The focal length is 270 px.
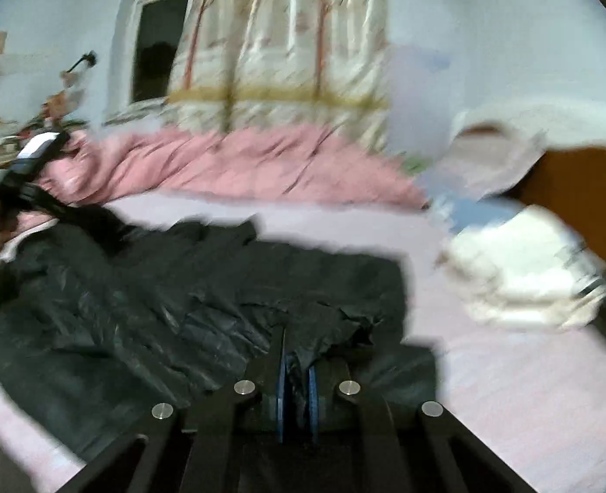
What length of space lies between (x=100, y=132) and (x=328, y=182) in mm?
1721

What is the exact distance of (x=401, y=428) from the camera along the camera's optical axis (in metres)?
0.06

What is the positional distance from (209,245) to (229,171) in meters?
0.46

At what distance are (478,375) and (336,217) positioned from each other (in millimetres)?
490

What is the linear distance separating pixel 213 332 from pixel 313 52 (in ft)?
4.66

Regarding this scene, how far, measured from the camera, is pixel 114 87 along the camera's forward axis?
4.323 feet

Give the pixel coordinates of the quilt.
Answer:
(226, 163)

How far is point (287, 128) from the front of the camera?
0.94 m

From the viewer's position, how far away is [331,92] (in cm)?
122.9

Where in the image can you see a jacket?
(165, 303)

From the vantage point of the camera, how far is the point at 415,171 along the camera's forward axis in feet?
4.43

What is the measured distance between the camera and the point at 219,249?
0.37 meters

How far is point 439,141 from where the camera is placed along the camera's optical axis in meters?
1.36

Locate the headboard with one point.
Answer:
(584, 180)

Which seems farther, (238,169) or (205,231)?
(238,169)

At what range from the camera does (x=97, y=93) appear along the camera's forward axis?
1253mm

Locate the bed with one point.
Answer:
(514,386)

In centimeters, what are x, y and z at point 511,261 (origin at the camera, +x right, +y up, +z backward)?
(31.3, -1.6, -31.2)

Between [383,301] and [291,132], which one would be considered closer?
[383,301]

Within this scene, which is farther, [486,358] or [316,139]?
[316,139]

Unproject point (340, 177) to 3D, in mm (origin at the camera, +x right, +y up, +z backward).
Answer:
(105, 195, -734)
